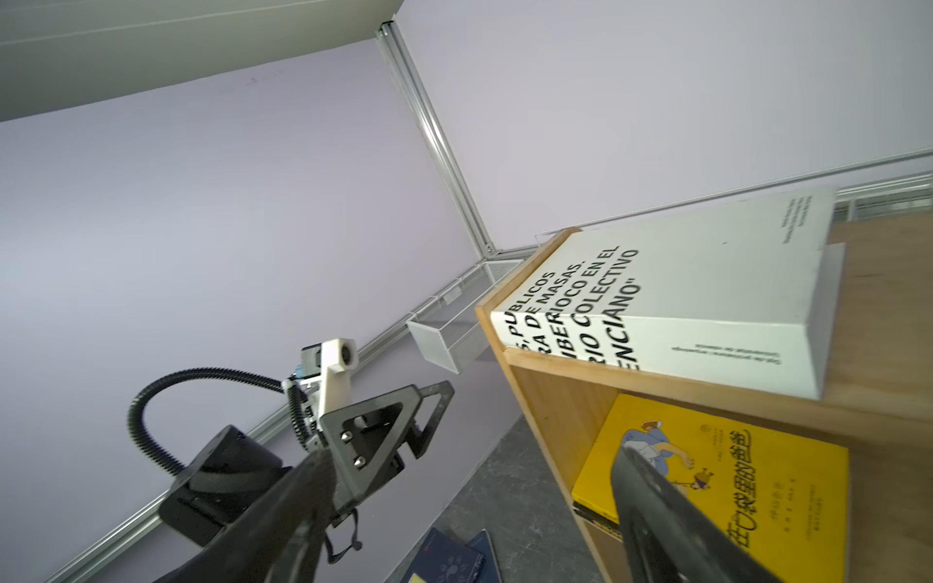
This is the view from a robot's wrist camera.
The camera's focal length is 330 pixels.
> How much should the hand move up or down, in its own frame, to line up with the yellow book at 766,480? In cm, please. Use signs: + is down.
20.1
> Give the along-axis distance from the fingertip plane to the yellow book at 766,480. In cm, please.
12.6
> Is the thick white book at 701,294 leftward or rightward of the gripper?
right
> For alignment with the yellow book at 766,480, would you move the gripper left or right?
right
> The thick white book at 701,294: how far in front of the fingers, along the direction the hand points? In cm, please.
10.7
